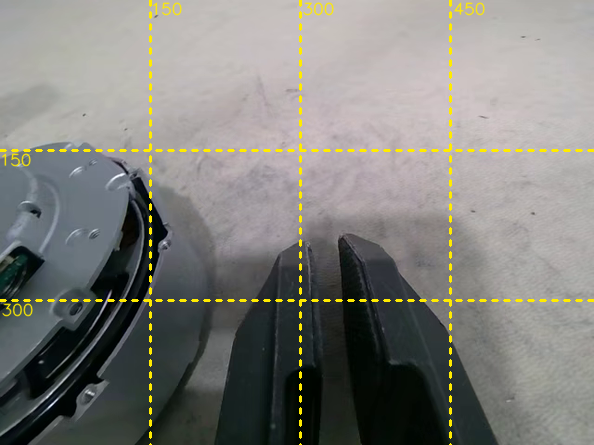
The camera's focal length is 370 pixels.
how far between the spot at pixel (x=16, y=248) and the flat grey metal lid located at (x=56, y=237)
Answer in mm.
8 mm.

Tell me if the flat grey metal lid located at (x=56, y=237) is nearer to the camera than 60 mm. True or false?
False.

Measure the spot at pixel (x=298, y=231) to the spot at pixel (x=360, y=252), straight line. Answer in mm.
35 mm.

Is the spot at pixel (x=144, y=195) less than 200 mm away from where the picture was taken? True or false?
True.

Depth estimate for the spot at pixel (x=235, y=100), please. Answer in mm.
171 mm.

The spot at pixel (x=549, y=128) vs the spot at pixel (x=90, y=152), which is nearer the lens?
The spot at pixel (x=90, y=152).

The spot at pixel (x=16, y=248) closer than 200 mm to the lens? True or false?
True.

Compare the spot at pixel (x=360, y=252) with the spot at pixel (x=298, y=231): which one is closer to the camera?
The spot at pixel (x=360, y=252).

